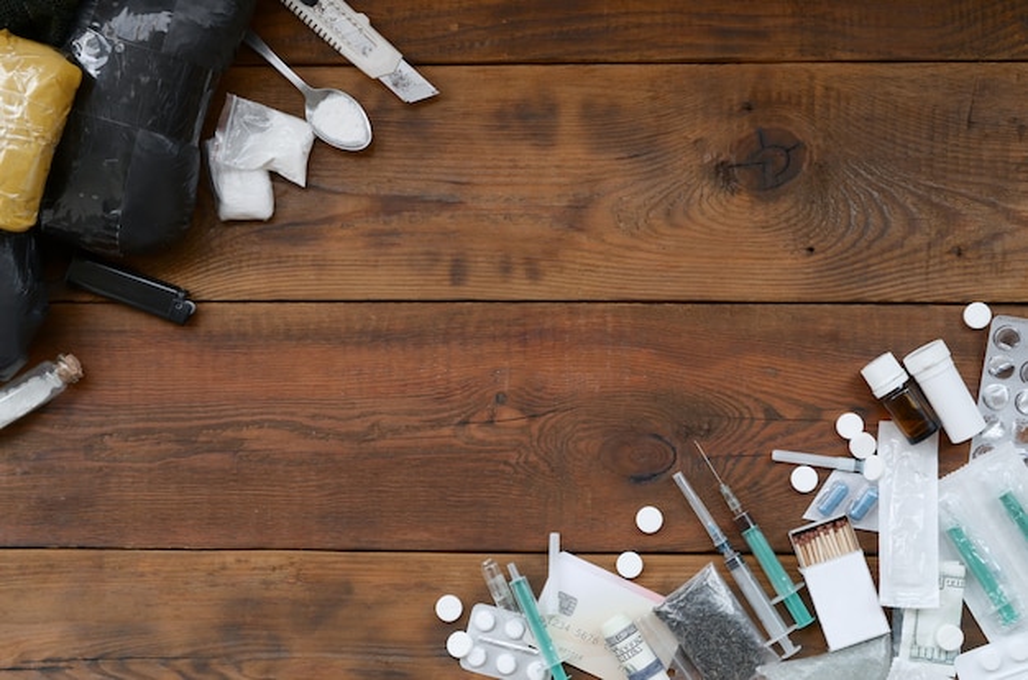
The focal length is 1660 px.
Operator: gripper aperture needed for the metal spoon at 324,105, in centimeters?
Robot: Just about 2.4 centimeters.
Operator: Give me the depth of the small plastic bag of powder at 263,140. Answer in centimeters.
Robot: Somewhere near 92.9 centimeters.
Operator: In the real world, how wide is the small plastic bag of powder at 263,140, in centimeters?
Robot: 3.6 centimeters, roughly.
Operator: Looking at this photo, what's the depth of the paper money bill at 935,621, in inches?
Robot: 35.9 inches or so.
